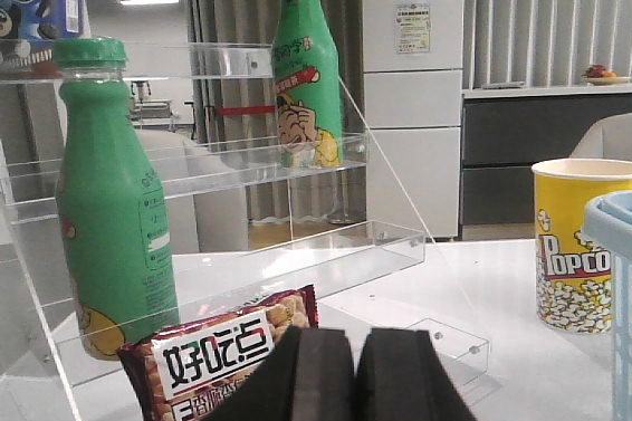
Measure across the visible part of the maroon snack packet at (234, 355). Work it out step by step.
Actual size ≈ 13.5 cm
Edge pixels: (138, 397), (318, 320)
Apparent size = √((318 - 138)² + (397 - 320)²) = 196 px
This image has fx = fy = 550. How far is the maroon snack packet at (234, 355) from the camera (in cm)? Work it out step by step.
Distance = focal length · actual size / apparent size = 550 · 13.5 / 196 = 37.9 cm
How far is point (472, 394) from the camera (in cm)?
49.8
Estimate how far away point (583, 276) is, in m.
0.581
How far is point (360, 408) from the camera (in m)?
0.092
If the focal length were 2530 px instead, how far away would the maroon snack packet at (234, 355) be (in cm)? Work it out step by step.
Distance = focal length · actual size / apparent size = 2530 · 13.5 / 196 = 174.3 cm
